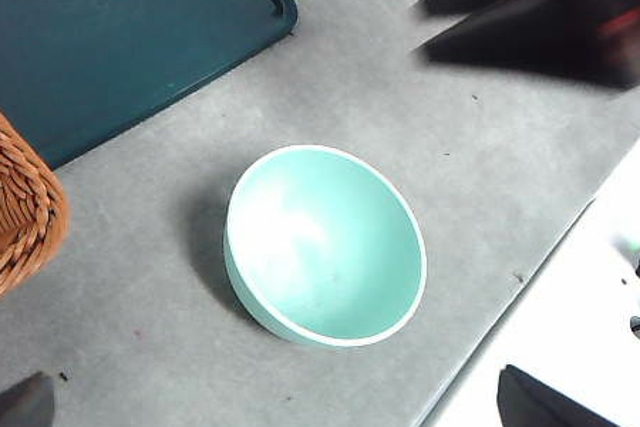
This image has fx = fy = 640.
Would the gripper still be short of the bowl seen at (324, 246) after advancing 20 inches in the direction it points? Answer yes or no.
No.
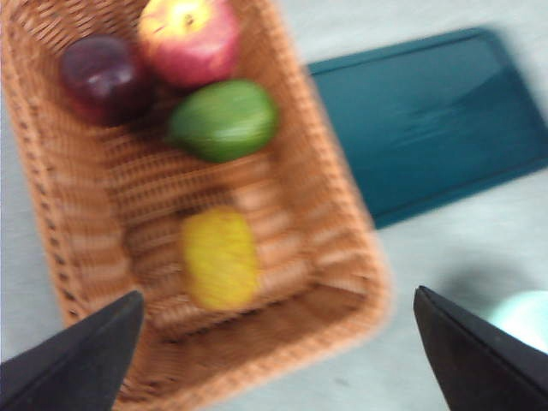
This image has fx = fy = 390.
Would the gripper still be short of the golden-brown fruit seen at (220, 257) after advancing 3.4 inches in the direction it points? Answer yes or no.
Yes.
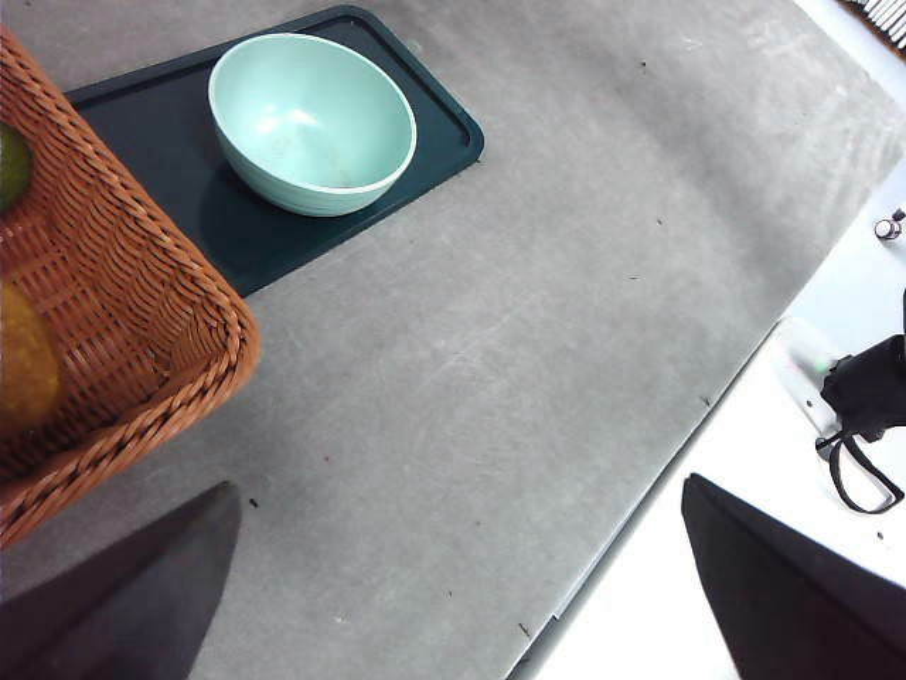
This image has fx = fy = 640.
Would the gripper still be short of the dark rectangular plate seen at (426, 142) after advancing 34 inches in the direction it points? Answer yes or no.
No.
